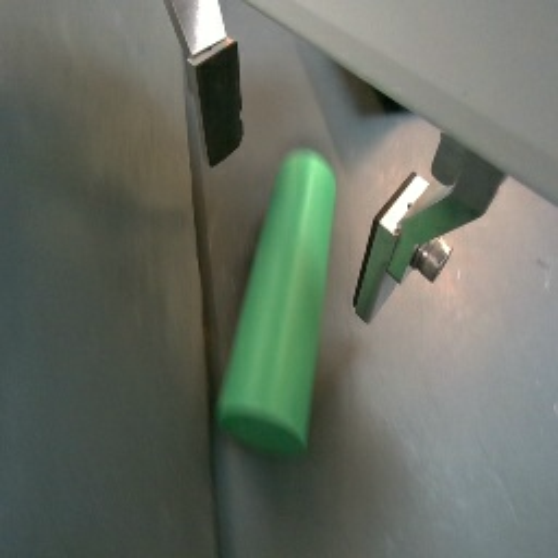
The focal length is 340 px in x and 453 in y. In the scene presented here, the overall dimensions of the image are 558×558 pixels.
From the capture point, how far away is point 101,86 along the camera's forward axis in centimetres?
16.7

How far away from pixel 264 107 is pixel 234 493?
0.19 m

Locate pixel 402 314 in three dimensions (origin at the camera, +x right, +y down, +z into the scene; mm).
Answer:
(62, 13, 163)

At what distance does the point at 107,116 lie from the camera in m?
0.16

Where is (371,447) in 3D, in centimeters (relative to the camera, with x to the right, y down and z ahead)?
(3.9, 5.1, 13.5)

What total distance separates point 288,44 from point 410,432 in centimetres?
24.1

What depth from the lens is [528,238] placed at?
18.4cm

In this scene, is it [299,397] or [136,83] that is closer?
[299,397]

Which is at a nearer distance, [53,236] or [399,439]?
[53,236]

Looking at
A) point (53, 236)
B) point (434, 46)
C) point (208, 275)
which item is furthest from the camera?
point (208, 275)

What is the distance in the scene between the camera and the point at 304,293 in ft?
0.43

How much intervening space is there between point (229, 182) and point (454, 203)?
137 millimetres

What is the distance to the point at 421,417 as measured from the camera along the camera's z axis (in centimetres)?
14.0

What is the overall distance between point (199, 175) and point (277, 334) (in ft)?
0.38

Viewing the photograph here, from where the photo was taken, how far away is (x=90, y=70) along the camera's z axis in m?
0.17

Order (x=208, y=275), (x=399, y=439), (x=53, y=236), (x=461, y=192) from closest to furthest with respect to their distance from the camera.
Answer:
1. (x=461, y=192)
2. (x=53, y=236)
3. (x=399, y=439)
4. (x=208, y=275)

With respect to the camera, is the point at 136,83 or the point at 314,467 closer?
the point at 314,467

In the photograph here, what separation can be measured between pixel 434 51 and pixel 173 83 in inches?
7.74

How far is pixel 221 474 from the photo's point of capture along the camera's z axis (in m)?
0.13

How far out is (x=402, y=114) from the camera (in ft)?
0.77

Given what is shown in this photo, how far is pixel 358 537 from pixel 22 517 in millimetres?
102

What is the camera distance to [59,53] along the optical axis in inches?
6.11

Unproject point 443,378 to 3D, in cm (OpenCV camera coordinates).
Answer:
(7.5, 3.3, 14.8)
